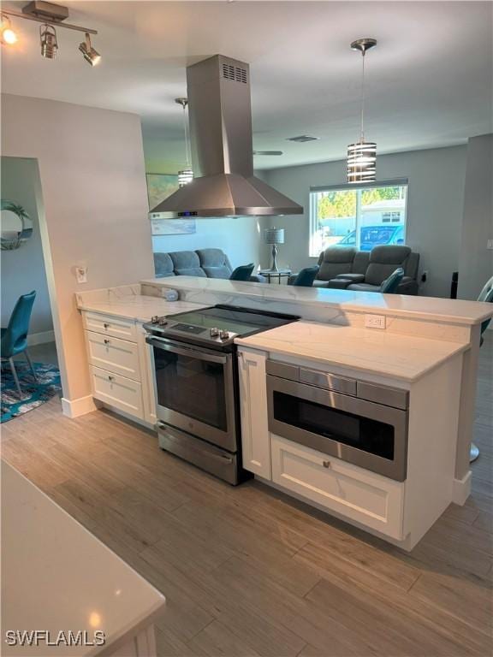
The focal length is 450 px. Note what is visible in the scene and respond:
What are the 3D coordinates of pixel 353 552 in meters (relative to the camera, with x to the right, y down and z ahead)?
(0.51, 1.07, 2.18)

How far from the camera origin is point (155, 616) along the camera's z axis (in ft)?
2.67

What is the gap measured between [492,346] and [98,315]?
4.45 meters

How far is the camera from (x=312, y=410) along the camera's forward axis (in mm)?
2260

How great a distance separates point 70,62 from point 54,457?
249 cm

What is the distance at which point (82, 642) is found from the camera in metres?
0.74

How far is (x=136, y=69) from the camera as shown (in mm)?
2734

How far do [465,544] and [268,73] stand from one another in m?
2.92

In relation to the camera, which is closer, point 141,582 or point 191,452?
point 141,582

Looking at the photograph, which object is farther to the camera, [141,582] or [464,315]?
[464,315]

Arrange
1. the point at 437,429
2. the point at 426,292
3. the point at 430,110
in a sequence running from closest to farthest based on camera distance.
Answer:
1. the point at 437,429
2. the point at 430,110
3. the point at 426,292

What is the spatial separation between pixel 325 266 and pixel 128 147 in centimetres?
518

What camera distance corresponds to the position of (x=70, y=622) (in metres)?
0.78

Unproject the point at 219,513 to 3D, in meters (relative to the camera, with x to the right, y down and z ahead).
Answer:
(-0.15, 1.01, 2.49)

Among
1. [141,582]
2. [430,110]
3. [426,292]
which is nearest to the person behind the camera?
[141,582]

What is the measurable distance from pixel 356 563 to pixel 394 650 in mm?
449

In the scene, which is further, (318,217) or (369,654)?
(318,217)

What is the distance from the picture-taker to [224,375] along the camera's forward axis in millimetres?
2588

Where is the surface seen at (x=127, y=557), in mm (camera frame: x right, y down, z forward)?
(-572, 1097, 2180)

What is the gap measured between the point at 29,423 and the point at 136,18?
3029 millimetres

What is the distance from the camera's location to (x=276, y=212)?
2650 millimetres

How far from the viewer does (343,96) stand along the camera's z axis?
3607mm

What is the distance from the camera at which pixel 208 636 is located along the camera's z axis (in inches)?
69.1
